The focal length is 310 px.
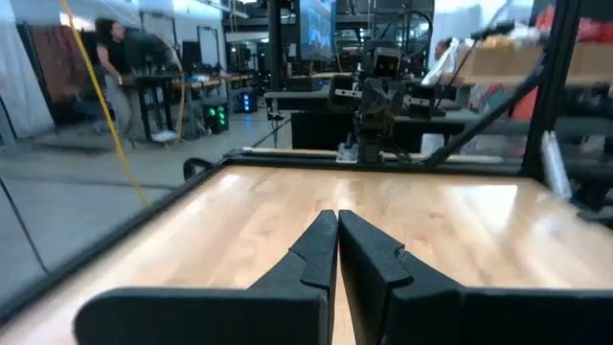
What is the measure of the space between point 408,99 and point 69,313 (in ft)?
1.924

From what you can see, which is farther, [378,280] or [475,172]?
[475,172]

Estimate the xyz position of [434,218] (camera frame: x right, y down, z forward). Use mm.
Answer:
(219, 74, 542)

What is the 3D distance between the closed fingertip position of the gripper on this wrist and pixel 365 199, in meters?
0.520

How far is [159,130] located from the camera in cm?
431.4

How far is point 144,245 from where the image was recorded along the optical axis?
1.545ft

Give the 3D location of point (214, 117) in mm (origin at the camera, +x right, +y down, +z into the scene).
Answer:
(-1336, -823, 4353)

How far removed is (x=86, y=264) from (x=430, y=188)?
628 mm

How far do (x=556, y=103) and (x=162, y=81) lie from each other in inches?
174.30

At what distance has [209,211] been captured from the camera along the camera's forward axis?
0.583 m

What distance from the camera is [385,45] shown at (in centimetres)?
60.5

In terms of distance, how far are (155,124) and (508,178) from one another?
4.466 m

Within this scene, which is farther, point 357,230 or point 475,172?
point 475,172

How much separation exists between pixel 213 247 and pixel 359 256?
0.423 m

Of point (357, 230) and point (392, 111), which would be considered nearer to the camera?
point (357, 230)

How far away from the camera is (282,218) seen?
0.552 m

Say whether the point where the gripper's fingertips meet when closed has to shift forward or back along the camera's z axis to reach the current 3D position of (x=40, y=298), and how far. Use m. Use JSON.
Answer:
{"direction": "forward", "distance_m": 0.254}

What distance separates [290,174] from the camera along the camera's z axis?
766 mm

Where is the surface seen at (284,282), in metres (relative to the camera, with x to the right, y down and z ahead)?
(-0.005, 0.021, 0.060)

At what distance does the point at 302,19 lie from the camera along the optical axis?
42.25 inches

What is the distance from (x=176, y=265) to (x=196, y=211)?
174mm

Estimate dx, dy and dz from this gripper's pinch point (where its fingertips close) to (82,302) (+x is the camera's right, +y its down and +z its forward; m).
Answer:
(-0.275, 0.129, 0.250)

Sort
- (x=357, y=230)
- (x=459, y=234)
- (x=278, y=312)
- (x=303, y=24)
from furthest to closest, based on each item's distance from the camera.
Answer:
(x=303, y=24) > (x=459, y=234) > (x=357, y=230) > (x=278, y=312)

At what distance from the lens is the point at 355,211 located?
0.572m

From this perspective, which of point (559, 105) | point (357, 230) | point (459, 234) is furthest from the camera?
point (559, 105)

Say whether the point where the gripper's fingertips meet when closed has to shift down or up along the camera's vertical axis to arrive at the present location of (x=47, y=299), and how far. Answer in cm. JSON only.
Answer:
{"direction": "down", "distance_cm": 12.7}

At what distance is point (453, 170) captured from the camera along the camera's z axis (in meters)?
0.752
